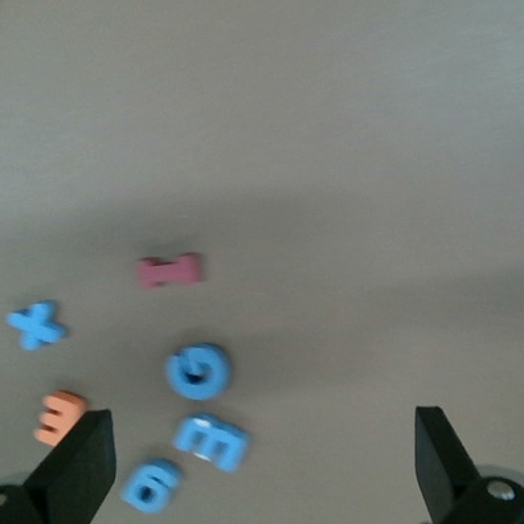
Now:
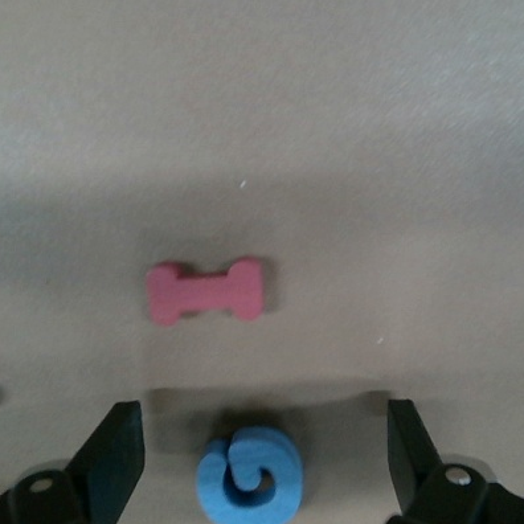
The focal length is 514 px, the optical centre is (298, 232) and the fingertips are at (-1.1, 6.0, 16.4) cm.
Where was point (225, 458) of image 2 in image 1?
[182, 358]
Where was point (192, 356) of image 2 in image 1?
[163, 305]
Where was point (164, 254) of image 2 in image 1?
[146, 253]
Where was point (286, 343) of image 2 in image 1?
[213, 297]
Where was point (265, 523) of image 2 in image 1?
[205, 392]
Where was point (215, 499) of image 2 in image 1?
[178, 380]
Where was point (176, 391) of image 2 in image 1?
[157, 323]
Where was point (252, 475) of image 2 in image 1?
[198, 367]
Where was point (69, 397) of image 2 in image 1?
[104, 331]
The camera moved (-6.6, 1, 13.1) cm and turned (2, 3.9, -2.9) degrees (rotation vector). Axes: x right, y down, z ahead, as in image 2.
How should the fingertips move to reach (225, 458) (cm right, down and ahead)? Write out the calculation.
Same point in image 1: (182, 358)
Lens distortion: small
Without the rotation = (182, 358) rotated by (-2, -3.9, 2.9) degrees = (136, 373)
Disparity in x = 136 - 225 = -89 px
Pixels from centre = 136 - 298 = -162 px
Depth = (focal length * move right - pixels from centre * move ahead) / disparity = (514 * (-6.6) - (-162) * 13.1) / (-89) = (-3392.4 - (-2122.2)) / (-89) = -1270.2 / (-89) = 14.3 cm
Right of the camera = (x - centre x) * depth / focal length = (225 - 298) * 14.3 / 514 = -2.0 cm
Down from the camera = (y - centre y) * depth / focal length = (458 - 232) * 14.3 / 514 = 6.3 cm
From the fingertips = (right, down, depth) - fingertips = (-2.0, 6.3, 14.3) - (-1.1, 6.0, 16.4) = (-0.9, 0.3, -2.1) cm
Between the fingers? yes
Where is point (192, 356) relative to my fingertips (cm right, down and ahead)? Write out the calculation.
Same point in image 1: (163, 305)
Lens distortion: small
Without the rotation = (163, 305) rotated by (-2, -3.9, 2.9) degrees = (120, 317)
Disparity in x = 120 - 192 = -72 px
Pixels from centre = 120 - 298 = -178 px
Depth = (focal length * move right - pixels from centre * move ahead) / disparity = (514 * (-6.6) - (-178) * 13.1) / (-72) = (-3392.4 - (-2331.8)) / (-72) = -1060.6 / (-72) = 14.7 cm
Right of the camera = (x - centre x) * depth / focal length = (192 - 298) * 14.7 / 514 = -3.0 cm
Down from the camera = (y - centre y) * depth / focal length = (356 - 232) * 14.7 / 514 = 3.5 cm
From the fingertips = (right, down, depth) - fingertips = (-3.0, 3.5, 14.7) - (-1.1, 6.0, 16.4) = (-1.9, -2.5, -1.7) cm
Between the fingers? no
